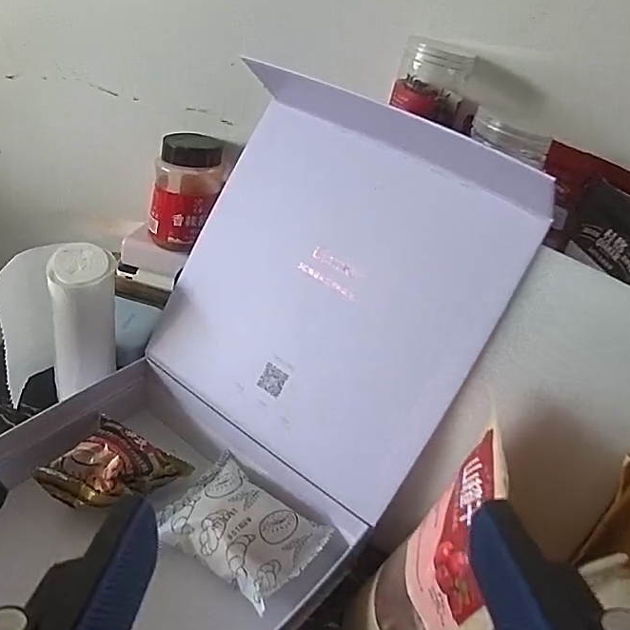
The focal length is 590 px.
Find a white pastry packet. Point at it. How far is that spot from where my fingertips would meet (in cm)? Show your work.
Where the fingertips would meet: pixel (315, 511), depth ~ 12.9 cm
White pastry packet: pixel (244, 532), depth ~ 36.1 cm
Ahead = object depth - fingertip depth = 36.1 - 12.9 = 23.2 cm
Right of the fingertips ~ -4.4 cm
Down from the fingertips ~ 8.0 cm
Distance = sqrt(ahead**2 + right**2 + down**2) = sqrt(23.2**2 + (-4.4)**2 + 8.0**2) = 24.9 cm
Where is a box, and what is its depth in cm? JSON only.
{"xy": [360, 257], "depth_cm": 37.6}
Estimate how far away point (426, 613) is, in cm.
28.1
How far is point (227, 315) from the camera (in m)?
0.418
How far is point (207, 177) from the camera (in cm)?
52.7
